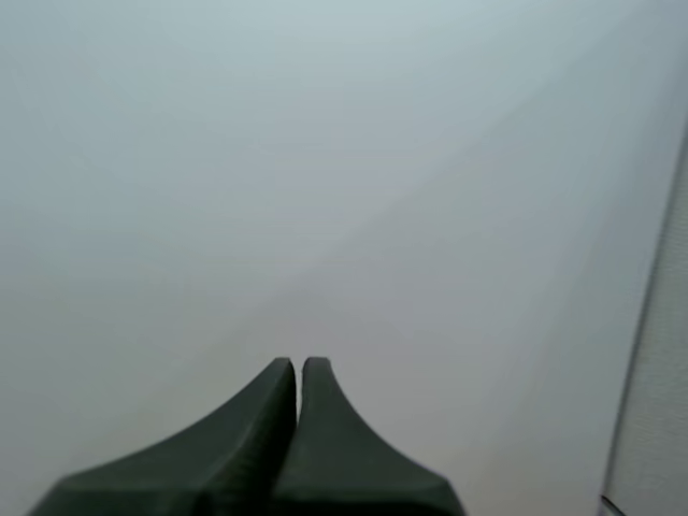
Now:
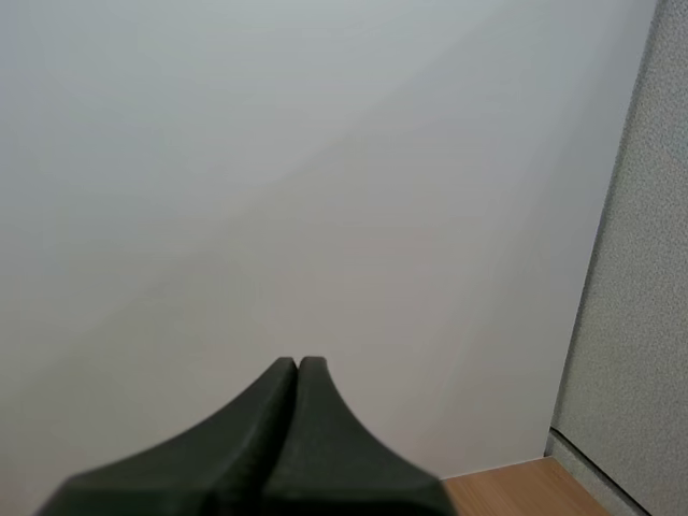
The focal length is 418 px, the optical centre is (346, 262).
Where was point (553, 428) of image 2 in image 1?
[604, 497]
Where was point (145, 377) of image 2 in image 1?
hidden
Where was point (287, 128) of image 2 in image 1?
[331, 208]
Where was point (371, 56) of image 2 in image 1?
[412, 139]
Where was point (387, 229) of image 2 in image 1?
[428, 300]
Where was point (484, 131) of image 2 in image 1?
[524, 203]
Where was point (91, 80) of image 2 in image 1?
[152, 172]
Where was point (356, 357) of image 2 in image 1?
[397, 424]
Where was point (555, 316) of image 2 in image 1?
[601, 381]
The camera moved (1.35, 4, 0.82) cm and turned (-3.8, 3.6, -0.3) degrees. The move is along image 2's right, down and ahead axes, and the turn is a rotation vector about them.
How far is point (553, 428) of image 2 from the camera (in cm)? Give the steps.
Match in image 1: (604, 497)
Lens distortion: small
Without the rotation = (604, 497) rotated by (3.8, -3.6, 0.3) degrees = (560, 456)
Disparity in y = 456 − 428 = 28 px
Pixels from centre = 456 − 262 = 194 px
Depth = (focal length × move down − pixels from centre × move ahead) ÷ disparity = (418 × 4 − 194 × 0.82) ÷ 28 = (1672 − 159.08) ÷ 28 = 1512.92 ÷ 28 = 54.0 cm
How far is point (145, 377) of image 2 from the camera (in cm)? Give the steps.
Match in image 1: hidden, so can't triangulate
Depth by eye ≈ 38.6 cm
